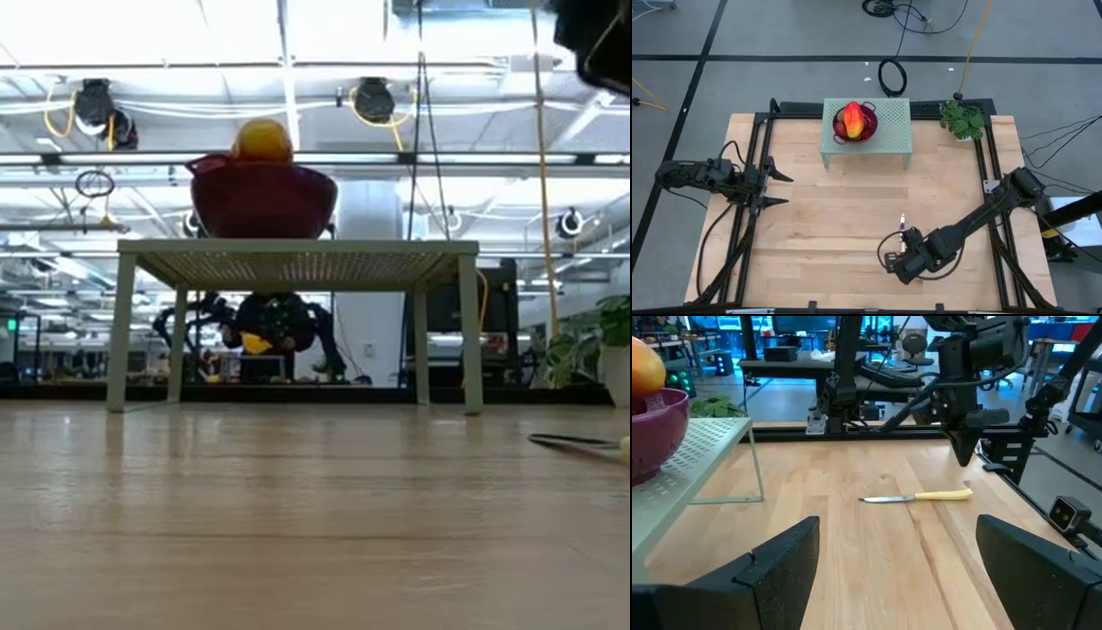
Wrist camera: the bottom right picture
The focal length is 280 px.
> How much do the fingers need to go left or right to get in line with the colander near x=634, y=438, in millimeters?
Left 190 millimeters
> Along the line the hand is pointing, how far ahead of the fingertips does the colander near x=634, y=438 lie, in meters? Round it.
About 0.11 meters
